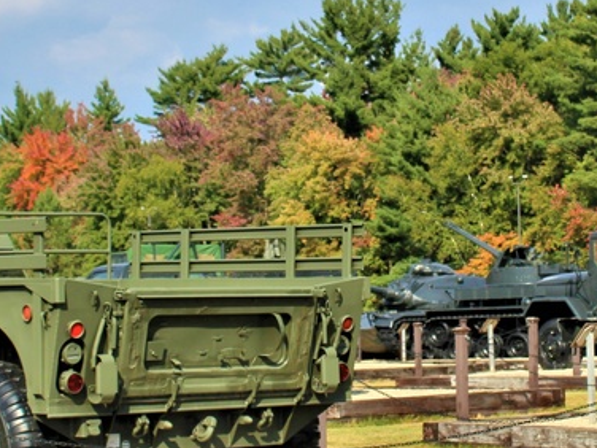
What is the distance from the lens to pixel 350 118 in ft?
239

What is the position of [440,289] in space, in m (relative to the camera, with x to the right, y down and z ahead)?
(2.79, 1.29, 35.65)

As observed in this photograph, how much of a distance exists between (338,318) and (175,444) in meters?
1.15

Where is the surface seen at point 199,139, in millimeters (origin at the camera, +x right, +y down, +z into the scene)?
(-3866, -3316, 71050)

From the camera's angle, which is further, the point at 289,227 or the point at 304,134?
the point at 304,134

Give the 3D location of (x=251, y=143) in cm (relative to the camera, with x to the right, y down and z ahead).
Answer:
(-177, -304, 6892)

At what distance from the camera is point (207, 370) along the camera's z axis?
31.4ft

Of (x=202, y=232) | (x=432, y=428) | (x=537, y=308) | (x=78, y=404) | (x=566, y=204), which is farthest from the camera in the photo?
(x=566, y=204)

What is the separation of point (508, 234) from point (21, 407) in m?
46.6

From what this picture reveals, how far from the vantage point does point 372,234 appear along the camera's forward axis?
195 ft

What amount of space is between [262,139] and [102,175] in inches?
273

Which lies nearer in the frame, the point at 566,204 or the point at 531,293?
the point at 531,293

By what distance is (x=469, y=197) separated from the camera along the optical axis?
5763 centimetres

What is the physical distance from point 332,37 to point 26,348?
231 ft

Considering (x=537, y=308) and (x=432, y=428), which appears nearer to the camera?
(x=432, y=428)

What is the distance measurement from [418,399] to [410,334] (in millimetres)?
16970

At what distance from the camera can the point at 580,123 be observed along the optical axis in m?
53.1

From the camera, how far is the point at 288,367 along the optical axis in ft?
32.3

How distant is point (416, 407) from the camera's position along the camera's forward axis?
19744 millimetres

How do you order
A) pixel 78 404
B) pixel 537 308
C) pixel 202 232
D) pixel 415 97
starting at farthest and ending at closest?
pixel 415 97
pixel 537 308
pixel 202 232
pixel 78 404

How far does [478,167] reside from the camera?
2272 inches

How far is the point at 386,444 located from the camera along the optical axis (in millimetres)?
16148

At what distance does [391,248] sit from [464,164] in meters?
3.93
